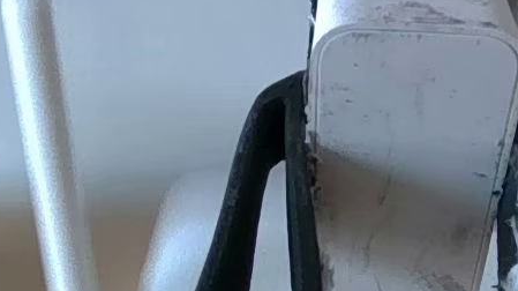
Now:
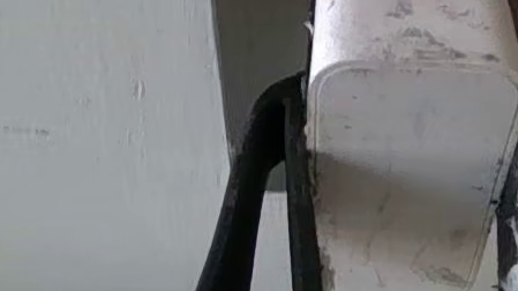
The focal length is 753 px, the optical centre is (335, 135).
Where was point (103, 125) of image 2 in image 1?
[272, 18]
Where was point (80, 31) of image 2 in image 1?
out of view
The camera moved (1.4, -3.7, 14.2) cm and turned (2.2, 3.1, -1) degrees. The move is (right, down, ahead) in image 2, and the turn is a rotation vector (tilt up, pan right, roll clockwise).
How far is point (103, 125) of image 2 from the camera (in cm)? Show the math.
In image 1: (272, 18)
Lens distortion: small
Without the rotation = (272, 18) rotated by (-2.2, -3.1, 1) degrees = (233, 45)
Shift in x = 233 - 103 = 130 px
Pixels from centre = 233 - 335 = -102 px
Depth = (focal length * move right - pixels from centre * move ahead) / shift = (753 * 1.4 - (-102) * 14.2) / 130 = (1054.2 - (-1448.4)) / 130 = 2502.6 / 130 = 19.3 cm
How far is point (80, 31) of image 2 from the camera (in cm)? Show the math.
In image 1: out of view, so can't triangulate
Estimated depth: about 17.2 cm
